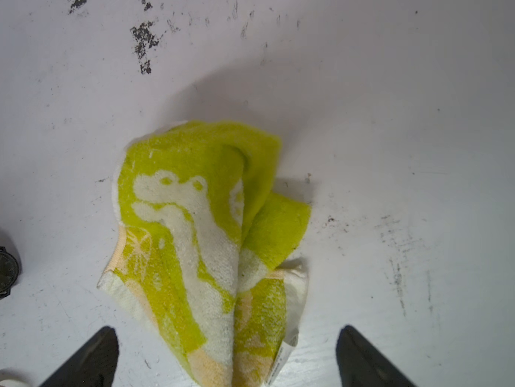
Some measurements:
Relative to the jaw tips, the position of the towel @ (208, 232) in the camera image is higher.
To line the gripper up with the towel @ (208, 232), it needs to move 12mm to the left.
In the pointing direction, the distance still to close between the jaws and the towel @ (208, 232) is 58mm.
